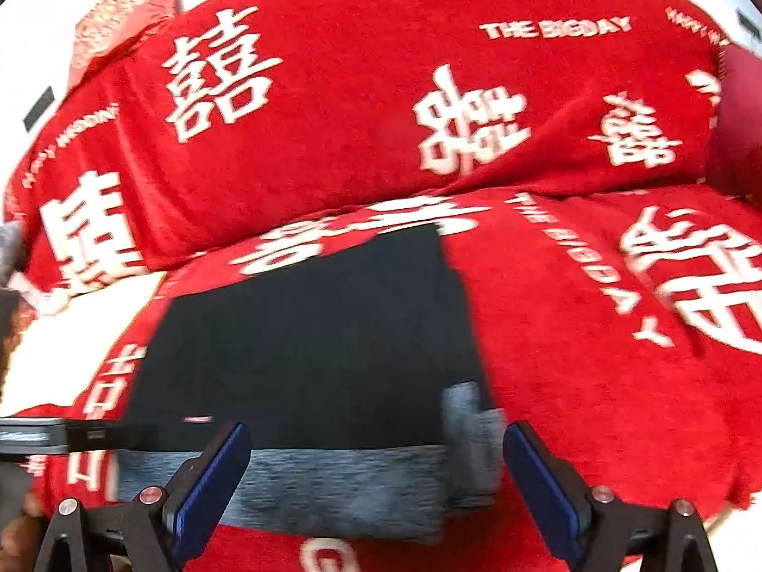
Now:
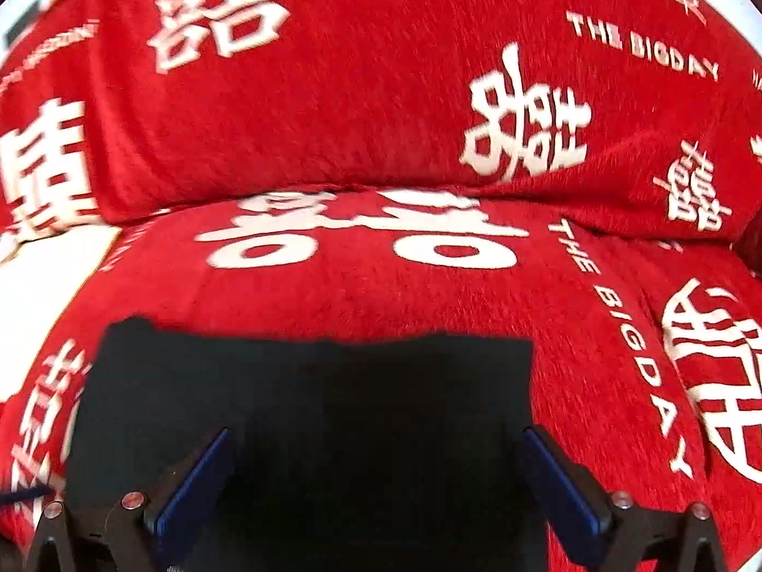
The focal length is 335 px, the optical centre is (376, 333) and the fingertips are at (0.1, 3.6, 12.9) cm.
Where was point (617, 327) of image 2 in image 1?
[569, 252]
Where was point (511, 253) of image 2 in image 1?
[471, 223]
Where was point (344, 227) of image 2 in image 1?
[342, 233]
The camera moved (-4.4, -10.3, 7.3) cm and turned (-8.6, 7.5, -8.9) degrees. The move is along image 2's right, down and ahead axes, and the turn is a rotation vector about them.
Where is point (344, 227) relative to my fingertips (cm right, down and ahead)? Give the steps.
Same point in image 1: (342, 233)
Lens distortion: small
Corrected for the turn = (342, 233) rotated by (8.6, -7.5, 8.9) degrees = (315, 165)
Parallax in y = 165 − 227 = -62 px
Pixels from centre = 165 − 333 = -168 px
Depth = (focal length × move down − pixels from centre × move ahead) ÷ parallax = (335 × (-10.3) − (-168) × 7.3) ÷ (-62) = (-3450.5 − (-1226.4)) ÷ (-62) = -2224.1 ÷ (-62) = 35.9 cm
Right of the camera ≈ -3.6 cm
Down from the camera ≈ -11.7 cm
From the fingertips = (right, down, depth) − fingertips = (-3.6, -11.7, 35.9) − (0.1, 3.6, 12.9) = (-3.7, -15.3, 23.0) cm
Is that point where the fingertips would close? no
